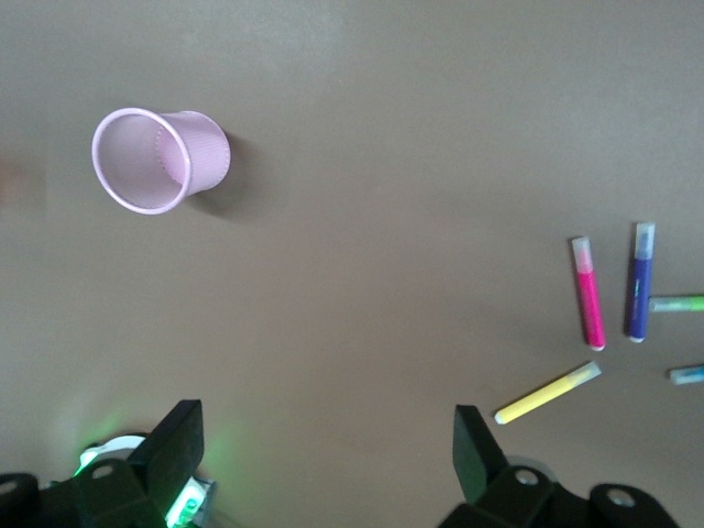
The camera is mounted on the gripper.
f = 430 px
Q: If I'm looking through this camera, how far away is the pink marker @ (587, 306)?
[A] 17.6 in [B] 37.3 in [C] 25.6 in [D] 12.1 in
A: [A] 17.6 in
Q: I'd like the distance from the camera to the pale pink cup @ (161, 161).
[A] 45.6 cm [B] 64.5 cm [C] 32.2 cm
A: [A] 45.6 cm
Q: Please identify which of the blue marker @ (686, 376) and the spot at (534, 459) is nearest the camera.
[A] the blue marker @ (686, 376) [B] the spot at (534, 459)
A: [A] the blue marker @ (686, 376)
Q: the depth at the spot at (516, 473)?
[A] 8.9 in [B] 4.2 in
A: [B] 4.2 in
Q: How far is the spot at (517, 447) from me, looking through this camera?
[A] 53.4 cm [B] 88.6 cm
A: [A] 53.4 cm
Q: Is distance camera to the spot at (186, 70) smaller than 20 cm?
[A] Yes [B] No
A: [B] No
